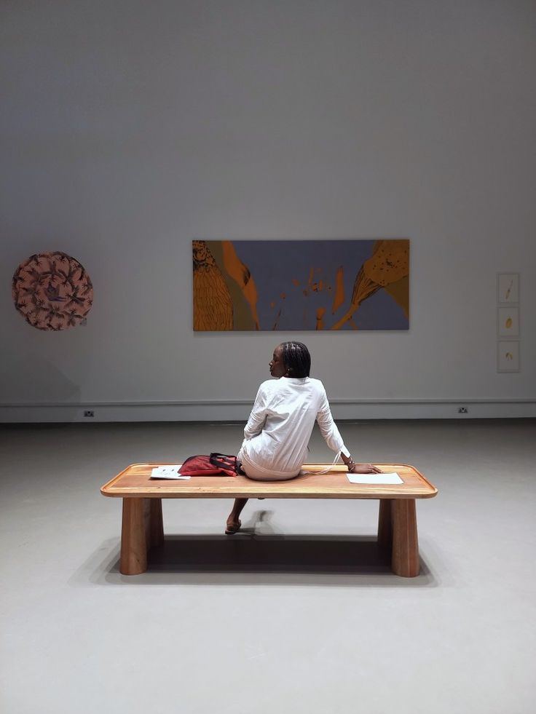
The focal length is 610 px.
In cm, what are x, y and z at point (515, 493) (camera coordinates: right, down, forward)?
(185, 102, 457)

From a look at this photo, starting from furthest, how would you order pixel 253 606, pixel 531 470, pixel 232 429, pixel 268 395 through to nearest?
1. pixel 232 429
2. pixel 531 470
3. pixel 268 395
4. pixel 253 606

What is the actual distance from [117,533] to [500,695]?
2.42m

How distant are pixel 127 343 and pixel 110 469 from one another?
291 cm

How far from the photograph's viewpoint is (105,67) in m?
8.00

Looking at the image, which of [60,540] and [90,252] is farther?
[90,252]

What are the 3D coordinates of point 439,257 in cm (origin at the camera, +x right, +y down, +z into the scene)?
(228, -133, 812)

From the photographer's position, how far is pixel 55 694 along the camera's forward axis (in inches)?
80.6

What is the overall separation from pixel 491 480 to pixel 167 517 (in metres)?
2.63

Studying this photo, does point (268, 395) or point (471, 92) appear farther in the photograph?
point (471, 92)

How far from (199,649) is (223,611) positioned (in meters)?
0.33

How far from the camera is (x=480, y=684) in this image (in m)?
2.10

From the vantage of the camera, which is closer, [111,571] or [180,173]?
[111,571]

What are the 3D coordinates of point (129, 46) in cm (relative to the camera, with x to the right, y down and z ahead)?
(-181, -407, 799)

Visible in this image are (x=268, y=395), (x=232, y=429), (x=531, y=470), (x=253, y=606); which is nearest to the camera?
(x=253, y=606)

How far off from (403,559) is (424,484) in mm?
388

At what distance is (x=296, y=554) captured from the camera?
11.0ft

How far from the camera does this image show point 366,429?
7.39 metres

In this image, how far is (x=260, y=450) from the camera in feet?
10.4

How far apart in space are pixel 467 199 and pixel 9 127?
6.11 meters

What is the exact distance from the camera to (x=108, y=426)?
7.78 m

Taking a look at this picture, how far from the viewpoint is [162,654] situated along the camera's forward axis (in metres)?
2.29

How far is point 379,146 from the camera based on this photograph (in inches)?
317
